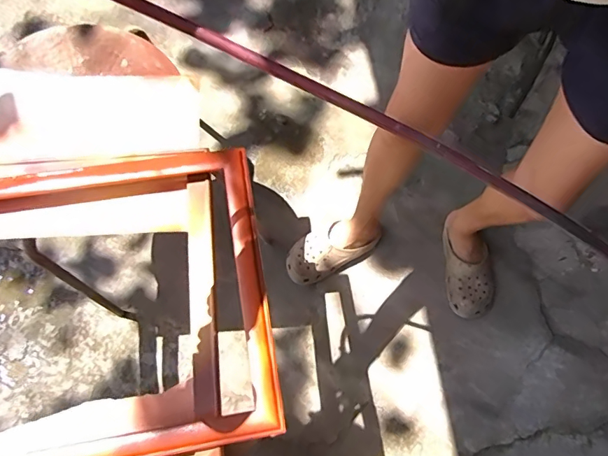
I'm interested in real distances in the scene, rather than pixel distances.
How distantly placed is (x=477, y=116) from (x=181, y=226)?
93.8 centimetres

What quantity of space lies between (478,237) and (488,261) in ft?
0.282

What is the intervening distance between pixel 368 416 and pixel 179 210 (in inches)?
25.53

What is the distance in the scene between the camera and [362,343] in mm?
1095

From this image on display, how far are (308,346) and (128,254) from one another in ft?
1.680

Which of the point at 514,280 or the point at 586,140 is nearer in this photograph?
the point at 586,140

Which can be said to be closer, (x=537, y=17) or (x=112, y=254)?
(x=537, y=17)

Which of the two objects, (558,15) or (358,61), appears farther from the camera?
(358,61)

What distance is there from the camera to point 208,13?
4.772 ft

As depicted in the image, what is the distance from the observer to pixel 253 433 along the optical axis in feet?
1.993

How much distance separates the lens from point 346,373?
1071 mm

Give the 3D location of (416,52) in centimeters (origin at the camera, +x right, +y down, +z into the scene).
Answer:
(15.5, -23.8, 64.3)

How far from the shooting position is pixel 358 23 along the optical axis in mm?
1419

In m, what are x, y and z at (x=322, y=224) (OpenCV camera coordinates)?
(0.048, -0.005, 1.174)

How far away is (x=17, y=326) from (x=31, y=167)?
0.603 metres

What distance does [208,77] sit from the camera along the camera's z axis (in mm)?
1342

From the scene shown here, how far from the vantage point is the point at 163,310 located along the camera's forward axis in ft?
3.753

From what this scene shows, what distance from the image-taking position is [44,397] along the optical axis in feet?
3.565

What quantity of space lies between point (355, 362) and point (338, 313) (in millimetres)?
123

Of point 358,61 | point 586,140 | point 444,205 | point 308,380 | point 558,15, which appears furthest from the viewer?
point 358,61

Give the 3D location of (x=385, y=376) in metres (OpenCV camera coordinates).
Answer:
(0.195, 0.353, 1.067)

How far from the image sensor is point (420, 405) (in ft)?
3.413

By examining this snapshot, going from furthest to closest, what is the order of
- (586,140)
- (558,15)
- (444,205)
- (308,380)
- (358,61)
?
(358,61)
(444,205)
(308,380)
(586,140)
(558,15)
